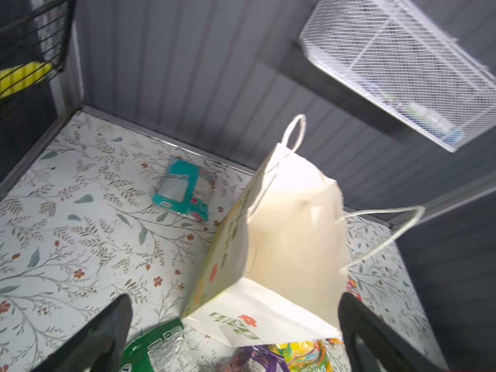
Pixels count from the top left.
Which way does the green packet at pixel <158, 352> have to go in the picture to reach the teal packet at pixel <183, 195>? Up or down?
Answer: up
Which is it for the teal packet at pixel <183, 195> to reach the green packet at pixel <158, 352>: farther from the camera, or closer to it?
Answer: closer
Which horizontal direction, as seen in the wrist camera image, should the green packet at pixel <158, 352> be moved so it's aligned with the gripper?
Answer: right
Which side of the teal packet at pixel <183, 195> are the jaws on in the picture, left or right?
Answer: right
